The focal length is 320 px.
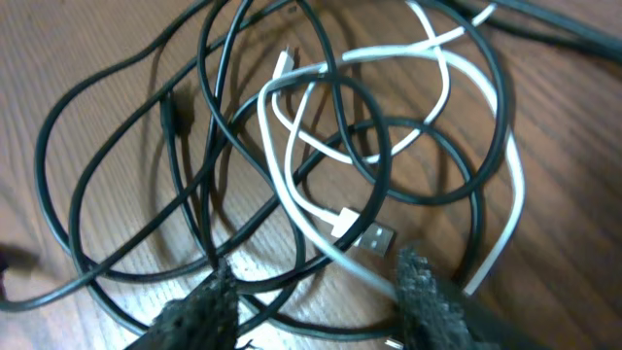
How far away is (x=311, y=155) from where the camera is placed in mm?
164

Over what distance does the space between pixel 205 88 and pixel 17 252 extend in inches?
6.30

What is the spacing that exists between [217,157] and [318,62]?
78mm

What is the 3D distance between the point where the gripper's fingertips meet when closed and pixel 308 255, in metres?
0.06

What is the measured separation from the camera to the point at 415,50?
0.17 meters

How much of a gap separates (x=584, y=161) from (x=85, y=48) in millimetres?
312

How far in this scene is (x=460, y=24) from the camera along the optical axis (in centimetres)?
15.4

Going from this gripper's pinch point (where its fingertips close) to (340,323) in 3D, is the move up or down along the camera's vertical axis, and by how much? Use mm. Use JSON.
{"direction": "down", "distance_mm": 33}

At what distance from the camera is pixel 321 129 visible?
0.17 metres

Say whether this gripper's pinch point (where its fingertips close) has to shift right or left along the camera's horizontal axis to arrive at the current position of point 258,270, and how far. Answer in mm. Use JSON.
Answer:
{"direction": "left", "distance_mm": 25}

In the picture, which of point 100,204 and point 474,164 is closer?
point 474,164

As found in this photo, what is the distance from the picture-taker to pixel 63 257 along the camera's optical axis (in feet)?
0.61

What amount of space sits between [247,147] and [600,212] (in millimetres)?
166

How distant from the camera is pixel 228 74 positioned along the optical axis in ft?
0.63

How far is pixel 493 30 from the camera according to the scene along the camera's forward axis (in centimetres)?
16.2

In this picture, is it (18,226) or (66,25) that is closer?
(18,226)

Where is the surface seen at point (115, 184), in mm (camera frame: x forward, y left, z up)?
(192, 118, -7)

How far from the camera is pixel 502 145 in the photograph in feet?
0.46

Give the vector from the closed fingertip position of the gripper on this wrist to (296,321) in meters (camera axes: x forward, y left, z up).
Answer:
(0.052, 0.005, -0.034)

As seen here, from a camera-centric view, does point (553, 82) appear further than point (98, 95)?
No

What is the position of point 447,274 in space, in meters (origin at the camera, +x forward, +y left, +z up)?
(0.138, -0.061, -0.045)

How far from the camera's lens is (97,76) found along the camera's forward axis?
0.598ft

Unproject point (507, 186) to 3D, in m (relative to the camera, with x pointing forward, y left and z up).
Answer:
(0.141, -0.090, -0.006)

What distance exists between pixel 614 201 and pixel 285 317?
5.95 inches

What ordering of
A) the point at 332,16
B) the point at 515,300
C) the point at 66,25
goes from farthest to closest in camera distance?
1. the point at 66,25
2. the point at 332,16
3. the point at 515,300

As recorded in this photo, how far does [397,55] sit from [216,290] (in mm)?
149

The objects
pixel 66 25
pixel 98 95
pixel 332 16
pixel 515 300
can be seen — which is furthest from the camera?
pixel 66 25
